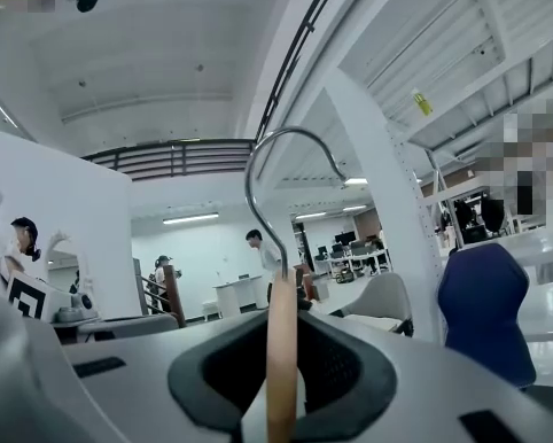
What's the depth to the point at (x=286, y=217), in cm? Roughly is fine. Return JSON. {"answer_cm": 470}
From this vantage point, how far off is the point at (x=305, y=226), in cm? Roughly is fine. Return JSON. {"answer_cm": 583}
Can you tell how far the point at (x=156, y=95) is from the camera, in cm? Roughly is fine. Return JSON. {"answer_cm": 263}
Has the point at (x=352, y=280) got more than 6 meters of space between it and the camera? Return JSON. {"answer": false}
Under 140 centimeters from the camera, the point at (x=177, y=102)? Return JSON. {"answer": false}
